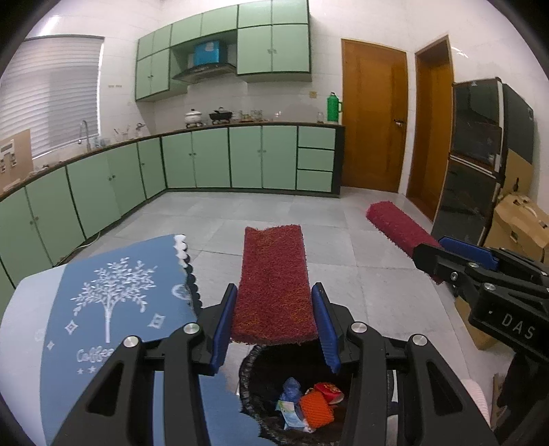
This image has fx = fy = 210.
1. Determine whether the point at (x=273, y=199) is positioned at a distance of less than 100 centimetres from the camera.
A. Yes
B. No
B.
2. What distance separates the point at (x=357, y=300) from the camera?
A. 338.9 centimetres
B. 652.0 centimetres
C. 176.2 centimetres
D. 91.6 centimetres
D.
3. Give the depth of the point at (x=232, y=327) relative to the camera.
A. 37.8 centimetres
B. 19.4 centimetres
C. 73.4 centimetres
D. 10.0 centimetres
D.
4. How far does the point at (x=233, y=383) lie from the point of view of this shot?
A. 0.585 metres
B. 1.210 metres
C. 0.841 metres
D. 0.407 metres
A.
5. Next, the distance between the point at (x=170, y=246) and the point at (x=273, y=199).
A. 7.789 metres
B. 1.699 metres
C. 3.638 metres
B.
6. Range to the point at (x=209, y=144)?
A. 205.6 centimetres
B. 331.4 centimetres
A.
